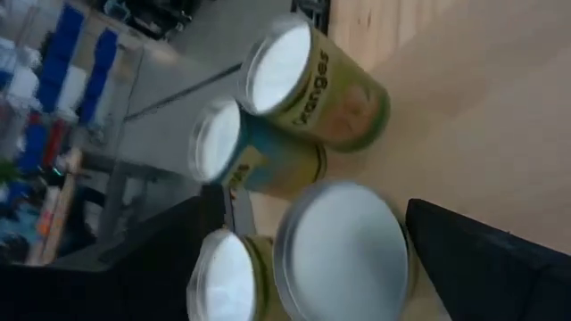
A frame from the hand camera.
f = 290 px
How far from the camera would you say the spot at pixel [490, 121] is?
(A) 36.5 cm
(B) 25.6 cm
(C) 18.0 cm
C
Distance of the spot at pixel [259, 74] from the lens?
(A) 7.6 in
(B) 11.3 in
A
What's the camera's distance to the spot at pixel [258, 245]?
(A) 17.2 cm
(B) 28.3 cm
A
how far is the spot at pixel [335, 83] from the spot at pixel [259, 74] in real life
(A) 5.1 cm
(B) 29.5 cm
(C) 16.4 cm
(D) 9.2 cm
A
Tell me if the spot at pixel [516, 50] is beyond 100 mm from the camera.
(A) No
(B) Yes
B
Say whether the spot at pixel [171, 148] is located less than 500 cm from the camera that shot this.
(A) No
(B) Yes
B
